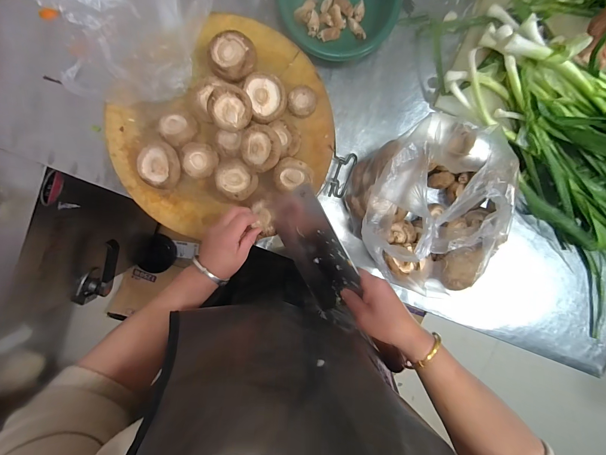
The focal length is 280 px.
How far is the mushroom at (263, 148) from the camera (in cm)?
44.0
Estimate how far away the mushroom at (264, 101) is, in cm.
45.7
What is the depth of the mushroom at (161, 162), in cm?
44.7
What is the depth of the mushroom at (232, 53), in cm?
44.3
